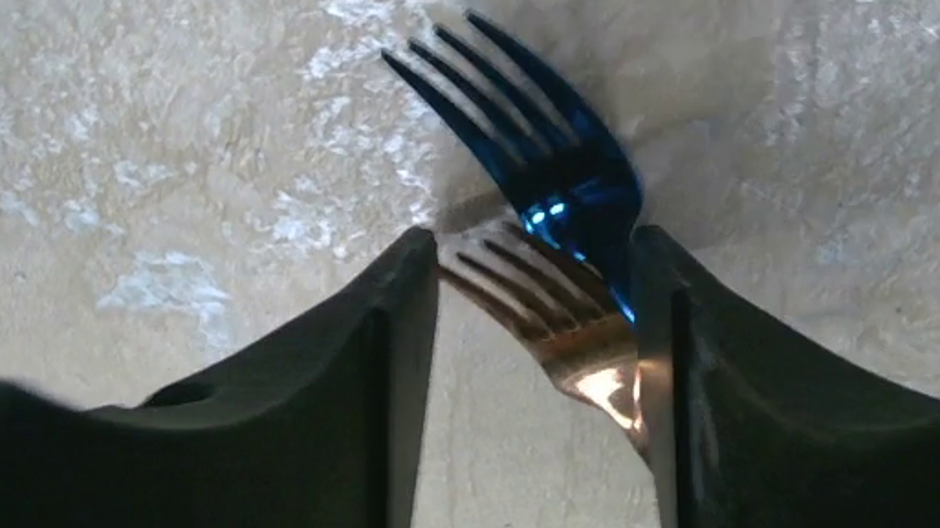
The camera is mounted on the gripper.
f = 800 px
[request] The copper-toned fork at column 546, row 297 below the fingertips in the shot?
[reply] yes
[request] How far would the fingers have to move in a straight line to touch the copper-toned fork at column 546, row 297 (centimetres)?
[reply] 1.1
